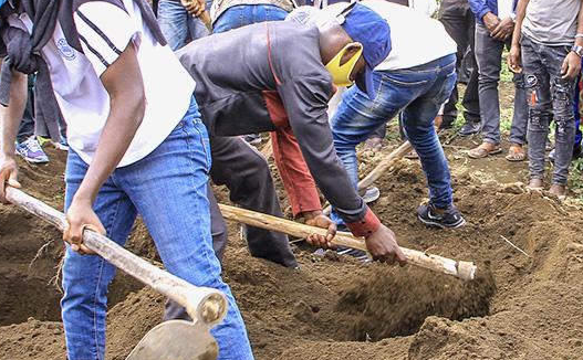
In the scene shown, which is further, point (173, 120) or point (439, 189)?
point (439, 189)

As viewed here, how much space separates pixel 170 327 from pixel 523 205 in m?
3.24

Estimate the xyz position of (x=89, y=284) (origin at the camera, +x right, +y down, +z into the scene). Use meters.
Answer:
(-0.72, 0.38, 3.49)

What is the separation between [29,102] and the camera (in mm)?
7854

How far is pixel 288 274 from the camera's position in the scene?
5059 millimetres

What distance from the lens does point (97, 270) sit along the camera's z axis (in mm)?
3452

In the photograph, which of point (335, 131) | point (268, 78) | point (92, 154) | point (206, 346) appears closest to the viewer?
point (206, 346)

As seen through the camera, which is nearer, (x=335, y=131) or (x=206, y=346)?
(x=206, y=346)

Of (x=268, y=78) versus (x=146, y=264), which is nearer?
(x=146, y=264)

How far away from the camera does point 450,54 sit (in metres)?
5.00

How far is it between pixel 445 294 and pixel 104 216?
1.99 m

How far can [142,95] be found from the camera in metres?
2.98

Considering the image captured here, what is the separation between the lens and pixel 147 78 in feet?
10.4

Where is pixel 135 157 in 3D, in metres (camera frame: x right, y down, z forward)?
(-0.51, -0.07, 3.15)

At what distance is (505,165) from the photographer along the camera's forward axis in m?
7.08

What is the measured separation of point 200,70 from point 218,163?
69 cm

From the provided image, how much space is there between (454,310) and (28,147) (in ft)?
10.9

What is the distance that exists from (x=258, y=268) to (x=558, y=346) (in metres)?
1.79

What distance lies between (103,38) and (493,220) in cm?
329

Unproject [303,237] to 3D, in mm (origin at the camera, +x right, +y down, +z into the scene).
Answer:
(64, 286, 4583)

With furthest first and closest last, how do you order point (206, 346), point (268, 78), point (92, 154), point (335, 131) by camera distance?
point (335, 131) → point (268, 78) → point (92, 154) → point (206, 346)

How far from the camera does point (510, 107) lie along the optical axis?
29.9 ft

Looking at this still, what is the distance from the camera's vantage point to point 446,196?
18.1 ft
